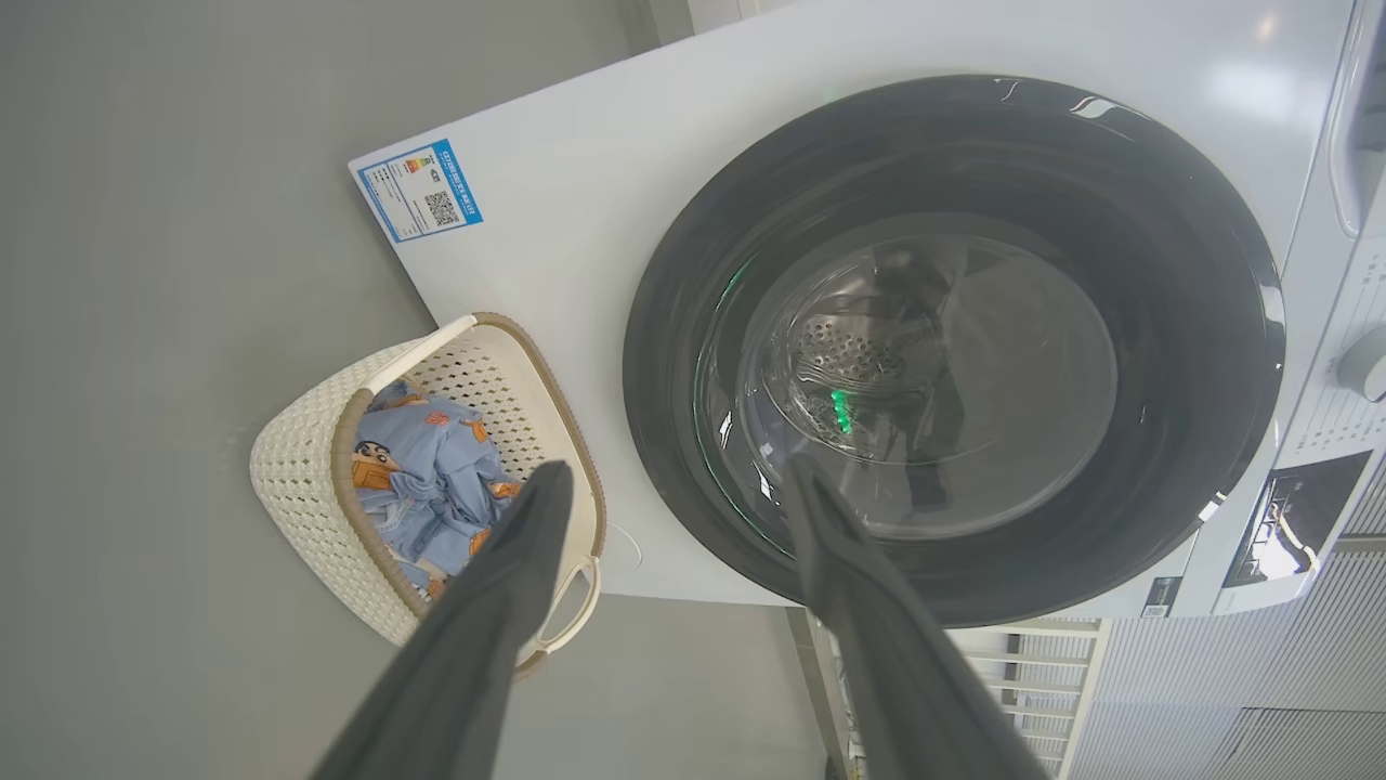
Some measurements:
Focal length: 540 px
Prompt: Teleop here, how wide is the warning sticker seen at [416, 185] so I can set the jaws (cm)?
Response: 6.4 cm

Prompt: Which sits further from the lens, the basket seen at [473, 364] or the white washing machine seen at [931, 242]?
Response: the basket

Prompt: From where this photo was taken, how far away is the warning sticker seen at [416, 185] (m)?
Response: 0.427 m

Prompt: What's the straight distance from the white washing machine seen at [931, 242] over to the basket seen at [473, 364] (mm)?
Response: 392 mm

